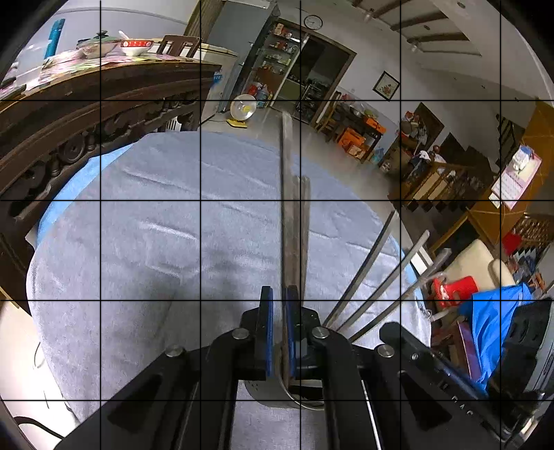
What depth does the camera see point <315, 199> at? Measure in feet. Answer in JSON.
{"value_ft": 1.8}
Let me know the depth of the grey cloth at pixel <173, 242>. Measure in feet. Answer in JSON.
{"value_ft": 0.9}
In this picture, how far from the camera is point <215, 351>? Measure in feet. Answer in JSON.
{"value_ft": 0.2}
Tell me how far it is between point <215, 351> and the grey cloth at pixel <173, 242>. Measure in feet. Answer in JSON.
{"value_ft": 0.8}
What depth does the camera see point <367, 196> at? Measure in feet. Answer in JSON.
{"value_ft": 8.6}
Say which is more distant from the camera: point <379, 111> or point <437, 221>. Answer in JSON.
{"value": "point <379, 111>"}
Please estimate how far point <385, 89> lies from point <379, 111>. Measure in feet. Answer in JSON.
{"value_ft": 1.8}
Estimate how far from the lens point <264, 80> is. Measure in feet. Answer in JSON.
{"value_ft": 10.9}
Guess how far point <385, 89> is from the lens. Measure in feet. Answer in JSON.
{"value_ft": 10.6}
